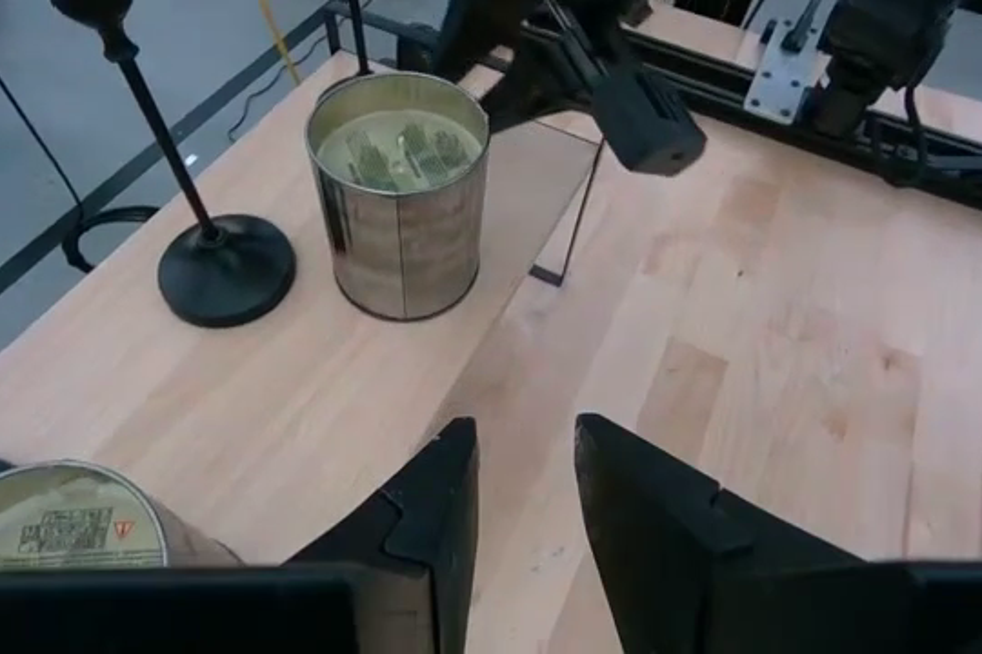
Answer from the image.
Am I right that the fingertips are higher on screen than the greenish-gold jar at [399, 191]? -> No
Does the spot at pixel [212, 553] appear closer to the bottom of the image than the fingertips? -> Yes
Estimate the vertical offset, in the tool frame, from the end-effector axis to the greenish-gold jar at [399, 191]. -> Up: 2.9 cm
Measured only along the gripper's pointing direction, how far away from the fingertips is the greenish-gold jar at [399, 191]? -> 13.7 cm
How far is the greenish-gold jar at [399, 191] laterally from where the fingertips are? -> Left: 3.7 cm
